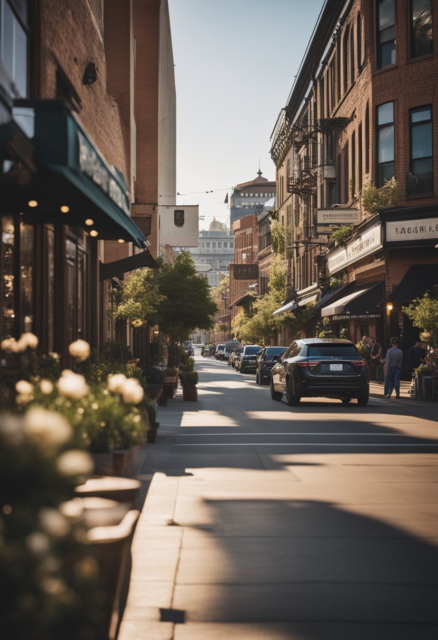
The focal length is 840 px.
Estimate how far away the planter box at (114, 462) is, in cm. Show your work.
Opposite edges: (91, 456), (137, 451)
Actual size ≈ 27.5 cm
Size in pixels = √((137 - 91)² + (456 - 451)²) = 46 px
Depth = focal length × actual size / size in pixels = 840 × 27.5 / 46 = 502.2 cm
